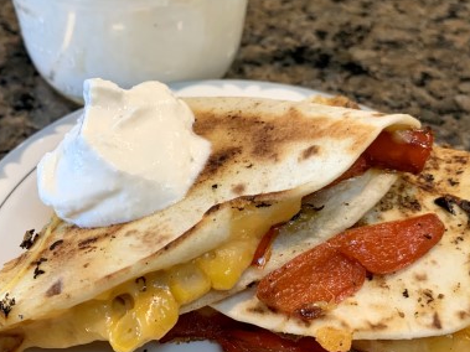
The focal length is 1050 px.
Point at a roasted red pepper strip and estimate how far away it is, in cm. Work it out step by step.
Position in the image: (346, 263)
Edges: (262, 300), (440, 223)
Span in pixels = √((440 - 262)² + (300 - 223)²) = 194 px
Actual span ≈ 5.9 cm
Distance from the camera = focal length × actual span / span in pixels = 1050 × 5.9 / 194 = 31.9 cm
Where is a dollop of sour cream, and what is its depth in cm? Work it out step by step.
Position in the image: (123, 156)
Edges: (45, 203), (191, 113)
Span in pixels = √((191 - 45)² + (203 - 113)²) = 172 px
Actual span ≈ 5.3 cm
Distance from the camera = focal length × actual span / span in pixels = 1050 × 5.3 / 172 = 32.4 cm
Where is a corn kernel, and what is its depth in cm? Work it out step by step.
Position in the image: (187, 283)
Edges: (168, 278), (210, 288)
Span in pixels = √((210 - 168)² + (288 - 278)²) = 43 px
Actual span ≈ 1.3 cm
Distance from the camera = focal length × actual span / span in pixels = 1050 × 1.3 / 43 = 31.7 cm
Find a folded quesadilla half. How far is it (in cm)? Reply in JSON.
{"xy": [191, 228], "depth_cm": 30.8}
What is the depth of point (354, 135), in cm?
32.1
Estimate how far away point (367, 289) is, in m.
0.318
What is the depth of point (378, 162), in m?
0.337
